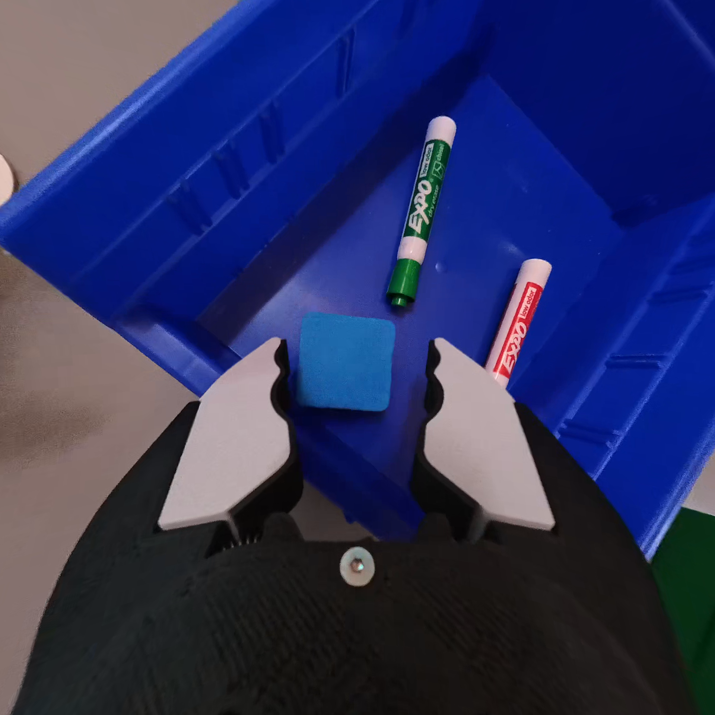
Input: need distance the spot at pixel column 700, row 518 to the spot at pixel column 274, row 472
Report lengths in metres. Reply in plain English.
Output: The straight-line distance between the spot at pixel column 700, row 518 and the spot at pixel column 274, row 472 is 0.39 m.
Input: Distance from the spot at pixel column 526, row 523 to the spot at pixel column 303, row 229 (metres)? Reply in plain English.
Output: The Euclidean distance from the spot at pixel column 303, row 229 to the spot at pixel column 526, row 523 measures 0.18 m.
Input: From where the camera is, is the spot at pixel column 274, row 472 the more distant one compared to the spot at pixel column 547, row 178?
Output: no
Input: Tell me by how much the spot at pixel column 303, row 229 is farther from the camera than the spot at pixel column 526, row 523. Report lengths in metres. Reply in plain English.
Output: From the viewpoint, the spot at pixel column 303, row 229 is farther than the spot at pixel column 526, row 523 by approximately 0.13 m.
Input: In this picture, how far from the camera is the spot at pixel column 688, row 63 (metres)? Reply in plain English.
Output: The estimated depth of the spot at pixel column 688, row 63 from the camera is 0.16 m.
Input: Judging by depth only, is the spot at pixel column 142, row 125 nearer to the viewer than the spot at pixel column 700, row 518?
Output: yes
